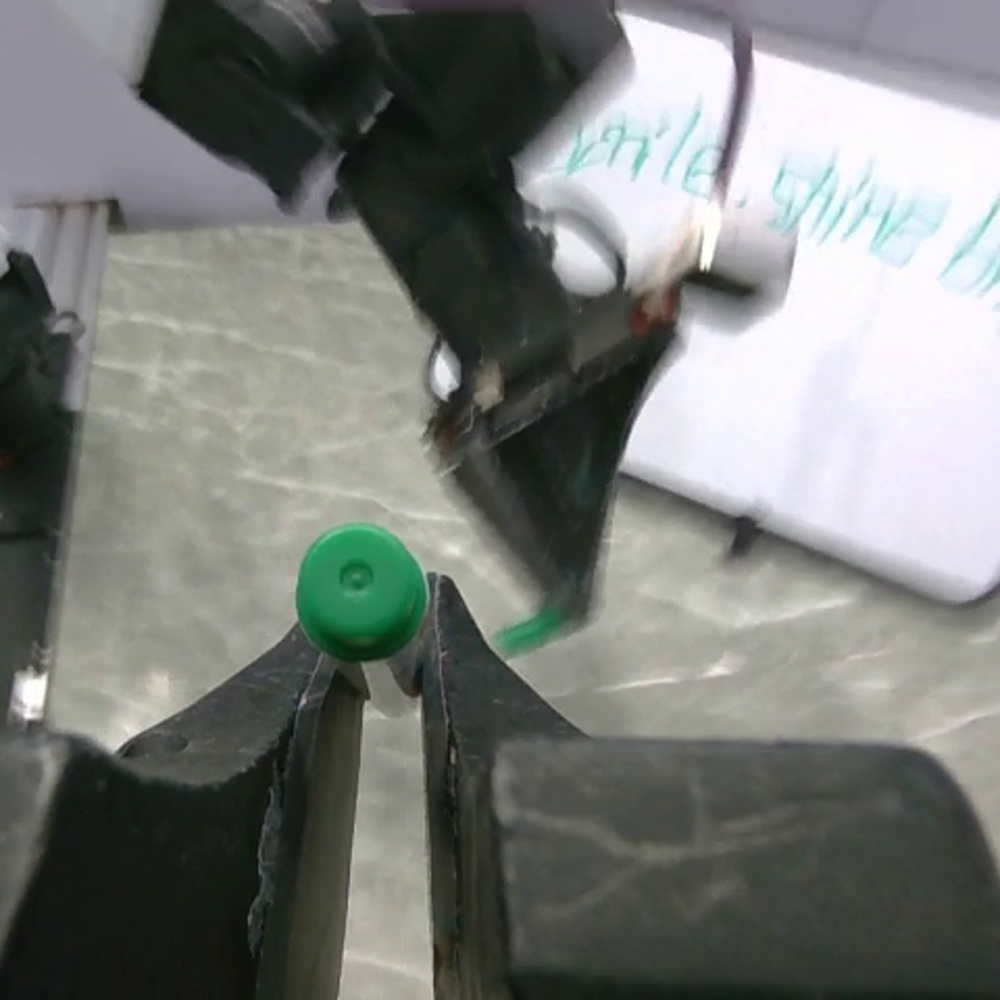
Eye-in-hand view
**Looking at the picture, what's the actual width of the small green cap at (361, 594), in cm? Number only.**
1.6

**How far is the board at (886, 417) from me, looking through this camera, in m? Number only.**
0.537

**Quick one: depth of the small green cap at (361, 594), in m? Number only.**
0.099

